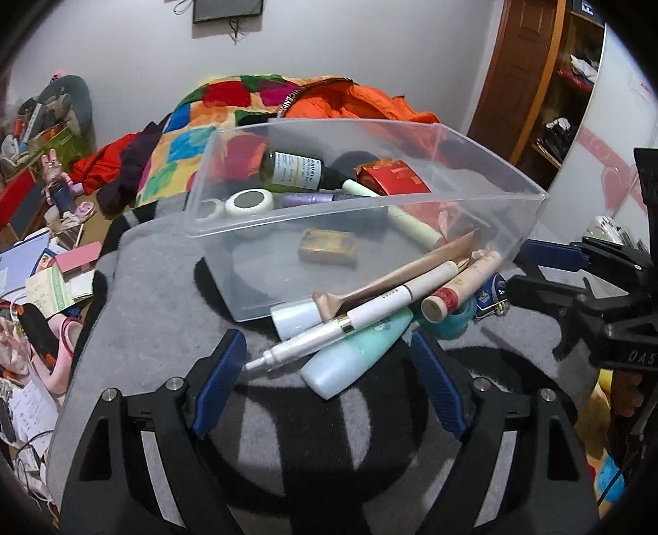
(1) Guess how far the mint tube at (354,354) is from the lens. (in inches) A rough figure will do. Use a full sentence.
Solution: The mint tube at (354,354) has a depth from the camera of 5 in.
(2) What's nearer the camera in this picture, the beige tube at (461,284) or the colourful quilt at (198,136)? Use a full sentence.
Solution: Between the beige tube at (461,284) and the colourful quilt at (198,136), the one closer to the camera is the beige tube.
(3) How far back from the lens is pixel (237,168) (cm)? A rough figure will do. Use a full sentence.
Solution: Pixel (237,168) has a depth from the camera of 22 cm.
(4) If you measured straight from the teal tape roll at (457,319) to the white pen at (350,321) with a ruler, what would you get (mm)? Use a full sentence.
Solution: distance from the teal tape roll at (457,319) to the white pen at (350,321) is roughly 66 mm
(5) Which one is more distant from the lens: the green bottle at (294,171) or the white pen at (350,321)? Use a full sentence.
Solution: Of the green bottle at (294,171) and the white pen at (350,321), the one with the larger depth is the green bottle.
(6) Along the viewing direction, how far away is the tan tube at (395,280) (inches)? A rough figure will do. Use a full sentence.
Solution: The tan tube at (395,280) sits 5 in from the camera.
